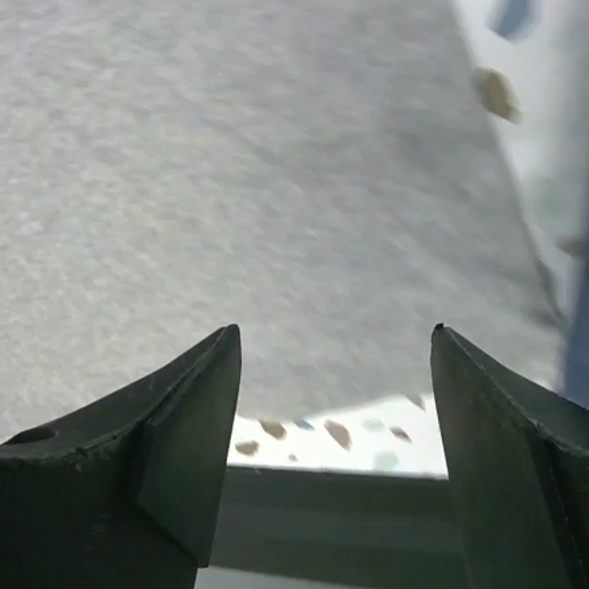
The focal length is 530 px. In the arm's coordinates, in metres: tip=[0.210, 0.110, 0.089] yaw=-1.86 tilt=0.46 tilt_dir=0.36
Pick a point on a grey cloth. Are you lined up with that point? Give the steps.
Grey cloth: pixel (163, 144)
Going straight down, the gripper lands at: (392, 226)
Gap right in the picture ≈ -0.101 m
Gap up in the picture ≈ 0.027 m
Picture right, in the arm's axes = (cos(yaw), sin(yaw)) = (cos(-1.86), sin(-1.86)) = (-0.285, -0.958)
Picture up, in the arm's axes = (-sin(yaw), cos(yaw)) = (0.958, -0.285)
Move = gap right × picture right + gap up × picture up = -0.101 × (-0.285, -0.958) + 0.027 × (0.958, -0.285) = (0.055, 0.089) m
Target = tip + move = (0.210, 0.110) + (0.055, 0.089) = (0.265, 0.199) m
Length of the move = √(0.055² + 0.089²) = 0.105 m
Lined up (within 0.02 m)? 0.105 ≥ 0.02, so no
